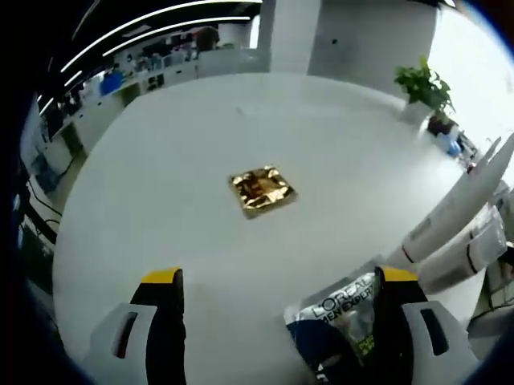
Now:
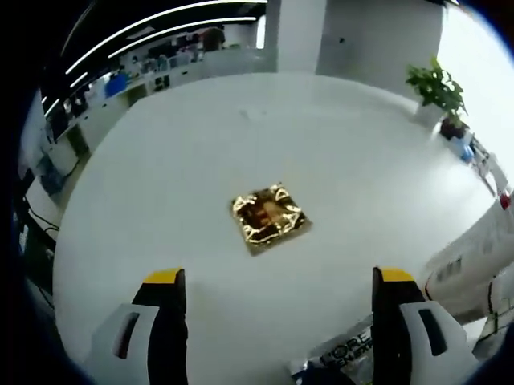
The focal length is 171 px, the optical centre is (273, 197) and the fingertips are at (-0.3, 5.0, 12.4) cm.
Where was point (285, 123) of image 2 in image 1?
[277, 118]
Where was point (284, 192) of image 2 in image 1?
[275, 171]
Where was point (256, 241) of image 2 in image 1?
[252, 207]
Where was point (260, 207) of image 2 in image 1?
[255, 182]
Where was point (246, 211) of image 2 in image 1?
[243, 185]
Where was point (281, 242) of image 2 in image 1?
[273, 209]
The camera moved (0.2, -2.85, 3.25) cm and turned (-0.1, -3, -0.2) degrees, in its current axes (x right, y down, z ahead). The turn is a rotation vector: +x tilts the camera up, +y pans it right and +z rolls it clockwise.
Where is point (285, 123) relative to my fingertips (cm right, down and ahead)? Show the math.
Match in image 1: (277, 118)
Lens distortion: small
Without the rotation = (277, 118) rotated by (0.1, 3, 0.2) degrees = (286, 117)
Shift in y = 117 - 123 = -6 px, too small to triangulate
Estimated depth ≈ 29.7 cm
Right of the camera ≈ 2.3 cm
Down from the camera ≈ -14.0 cm
Offset = (right, down, depth) - fingertips = (2.3, -14.0, 29.7) - (-0.3, 5.0, 12.4) = (2.6, -19.0, 17.3) cm
Between the fingers? no
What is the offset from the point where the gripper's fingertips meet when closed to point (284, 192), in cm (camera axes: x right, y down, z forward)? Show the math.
Match in image 1: (275, 171)
Lens distortion: small
Without the rotation = (275, 171) rotated by (0.1, 3, 0.2) degrees = (284, 171)
Shift in y = 171 - 192 = -21 px
Pixels from centre = 171 - 197 = -26 px
Depth = (focal length × move down - pixels from centre × move ahead) / shift = (171 × (-2.85) - (-26) × 3.25) / (-21) = (-487.35 - (-84.5)) / (-21) = -402.85 / (-21) = 19.2 cm
Right of the camera = (x - centre x) × depth / focal length = (284 - 273) × 19.2 / 171 = 1.2 cm
Down from the camera = (y - centre y) × depth / focal length = (192 - 197) × 19.2 / 171 = -0.6 cm
Offset = (right, down, depth) - fingertips = (1.2, -0.6, 19.2) - (-0.3, 5.0, 12.4) = (1.5, -5.6, 6.8) cm
Between the fingers? no
